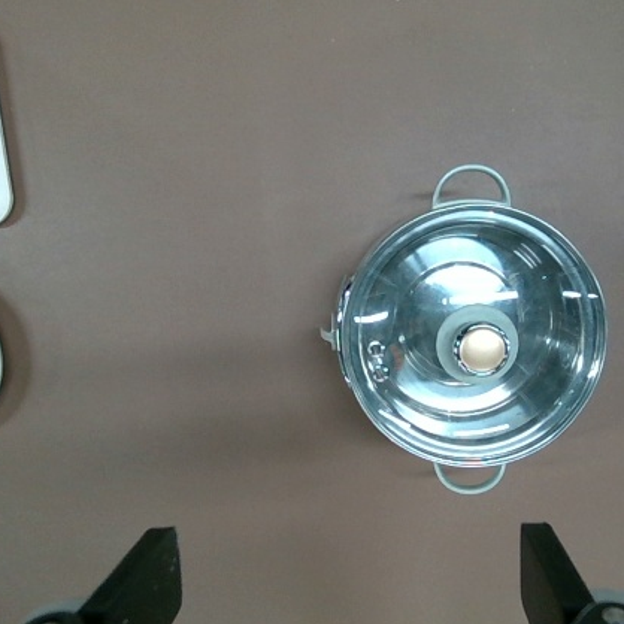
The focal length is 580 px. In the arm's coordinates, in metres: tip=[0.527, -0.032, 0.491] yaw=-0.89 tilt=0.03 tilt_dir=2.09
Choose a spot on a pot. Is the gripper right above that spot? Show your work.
Pot: pixel (466, 336)
Where the gripper would land: (383, 347)
Error right in the picture ~ 0.070 m
Error up in the picture ~ 0.014 m
Picture right, in the arm's axes = (cos(yaw), sin(yaw)) = (cos(-0.89), sin(-0.89)) = (0.629, -0.777)
Picture up, in the arm's axes = (-sin(yaw), cos(yaw)) = (0.777, 0.629)
Move = error right * picture right + error up * picture up = 0.070 * (0.629, -0.777) + 0.014 * (0.777, 0.629) = (0.055, -0.046) m
Goal = tip + move = (0.527, -0.032) + (0.055, -0.046) = (0.582, -0.078) m
Distance to move = sqrt(0.055**2 + (-0.046)**2) = 0.072 m
Lined up (within 0.02 m)? 0.072 >= 0.02, so no
